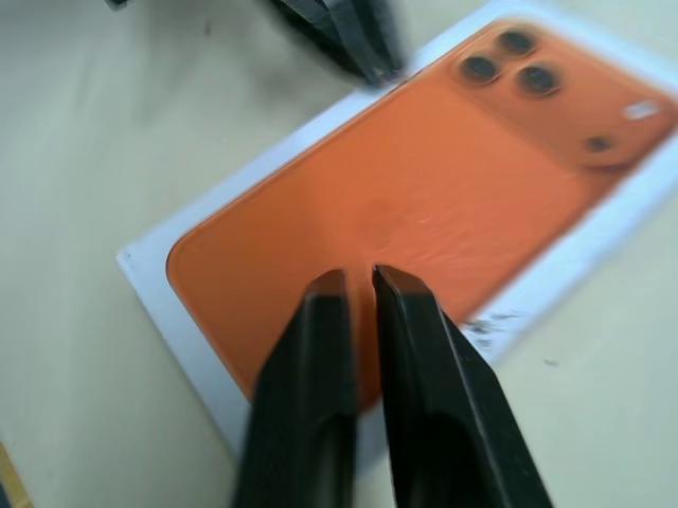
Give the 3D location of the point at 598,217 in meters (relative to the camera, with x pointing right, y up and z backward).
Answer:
(0.074, 0.010, -0.116)

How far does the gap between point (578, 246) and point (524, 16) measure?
0.10 m

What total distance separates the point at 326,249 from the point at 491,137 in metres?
0.06

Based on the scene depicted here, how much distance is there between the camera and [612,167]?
12.5 centimetres

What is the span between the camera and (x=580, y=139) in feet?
0.41

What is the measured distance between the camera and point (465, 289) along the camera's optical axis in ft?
0.34

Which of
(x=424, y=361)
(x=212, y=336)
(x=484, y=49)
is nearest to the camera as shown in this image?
(x=424, y=361)

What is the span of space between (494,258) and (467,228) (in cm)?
1.1

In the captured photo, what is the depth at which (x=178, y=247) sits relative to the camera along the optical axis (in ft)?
0.38

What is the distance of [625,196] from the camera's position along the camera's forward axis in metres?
0.12

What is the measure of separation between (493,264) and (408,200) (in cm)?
2.8

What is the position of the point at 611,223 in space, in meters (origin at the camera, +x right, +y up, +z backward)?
(0.079, 0.008, -0.119)

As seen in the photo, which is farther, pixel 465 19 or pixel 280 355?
pixel 465 19

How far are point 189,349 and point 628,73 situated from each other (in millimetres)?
164

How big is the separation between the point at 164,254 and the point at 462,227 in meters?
0.08

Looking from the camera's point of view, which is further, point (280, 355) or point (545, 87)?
point (545, 87)

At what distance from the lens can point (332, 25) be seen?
13.2 centimetres

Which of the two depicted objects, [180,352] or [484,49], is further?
[484,49]

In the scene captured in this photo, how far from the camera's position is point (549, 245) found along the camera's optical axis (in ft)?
0.35

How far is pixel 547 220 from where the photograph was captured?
0.360 feet

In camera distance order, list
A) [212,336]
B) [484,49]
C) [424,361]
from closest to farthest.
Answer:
1. [424,361]
2. [212,336]
3. [484,49]

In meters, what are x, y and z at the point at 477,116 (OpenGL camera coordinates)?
(0.044, 0.041, -0.129)

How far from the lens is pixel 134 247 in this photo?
12.8 centimetres
